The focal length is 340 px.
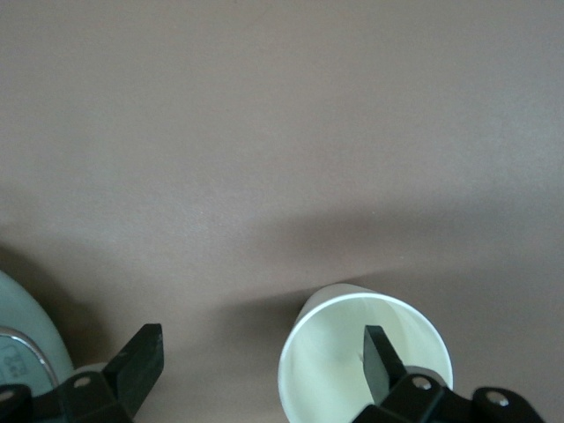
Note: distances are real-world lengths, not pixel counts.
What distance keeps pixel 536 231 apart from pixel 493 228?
0.028m

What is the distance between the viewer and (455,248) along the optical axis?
0.231m

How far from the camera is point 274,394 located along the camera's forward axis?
0.767 ft

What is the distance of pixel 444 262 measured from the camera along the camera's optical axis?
0.759 feet

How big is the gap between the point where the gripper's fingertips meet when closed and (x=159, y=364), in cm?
4.7

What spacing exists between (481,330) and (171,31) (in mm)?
300

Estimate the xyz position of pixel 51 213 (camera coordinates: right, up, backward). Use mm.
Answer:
(-167, 1, -243)

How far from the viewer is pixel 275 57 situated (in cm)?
23.9

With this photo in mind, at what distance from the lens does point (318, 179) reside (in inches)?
9.29

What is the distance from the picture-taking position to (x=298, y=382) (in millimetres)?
185

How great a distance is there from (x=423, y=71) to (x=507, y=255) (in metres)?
0.138

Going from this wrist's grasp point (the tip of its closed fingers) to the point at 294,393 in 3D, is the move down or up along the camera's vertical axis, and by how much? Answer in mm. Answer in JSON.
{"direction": "down", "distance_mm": 26}

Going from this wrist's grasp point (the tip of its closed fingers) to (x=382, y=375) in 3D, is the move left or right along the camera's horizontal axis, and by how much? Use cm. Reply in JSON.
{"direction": "right", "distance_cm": 4.5}

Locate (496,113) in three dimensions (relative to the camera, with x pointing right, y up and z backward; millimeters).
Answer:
(145, 70, -233)

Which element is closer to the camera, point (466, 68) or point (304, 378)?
point (304, 378)

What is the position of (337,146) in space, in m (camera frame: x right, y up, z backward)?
(0.037, 0.047, -0.236)

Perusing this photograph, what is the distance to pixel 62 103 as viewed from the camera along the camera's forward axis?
24.4cm

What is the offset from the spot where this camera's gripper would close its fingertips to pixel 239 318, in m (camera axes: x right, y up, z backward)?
(-0.021, -0.009, -0.072)

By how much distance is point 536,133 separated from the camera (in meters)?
0.231

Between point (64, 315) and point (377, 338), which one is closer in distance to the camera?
point (377, 338)

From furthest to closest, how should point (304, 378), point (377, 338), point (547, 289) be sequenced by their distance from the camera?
point (547, 289) → point (304, 378) → point (377, 338)

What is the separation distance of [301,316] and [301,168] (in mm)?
108

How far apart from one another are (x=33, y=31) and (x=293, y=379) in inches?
11.64

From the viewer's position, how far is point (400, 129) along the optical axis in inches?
9.24

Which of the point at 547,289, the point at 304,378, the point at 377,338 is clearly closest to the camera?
the point at 377,338

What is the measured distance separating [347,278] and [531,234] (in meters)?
0.128

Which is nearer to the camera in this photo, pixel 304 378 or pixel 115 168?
pixel 304 378
